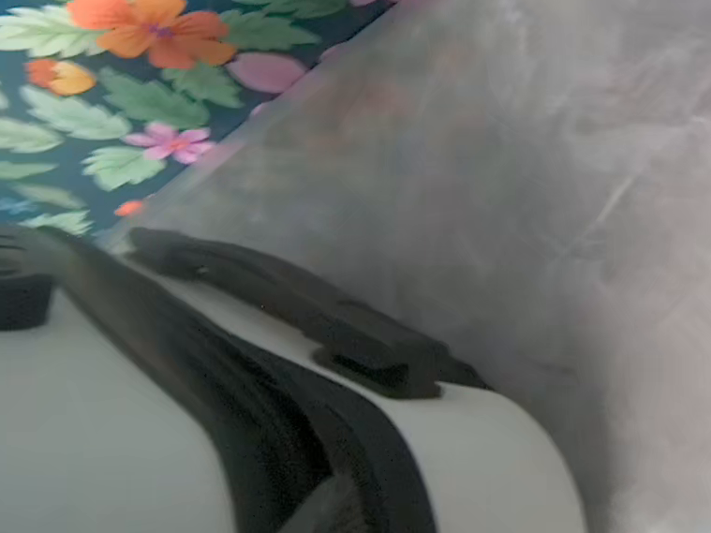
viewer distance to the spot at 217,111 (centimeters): 48.9
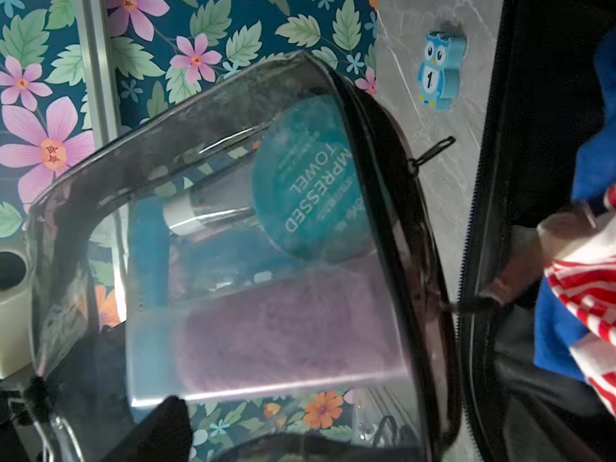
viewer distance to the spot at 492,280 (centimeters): 19.0
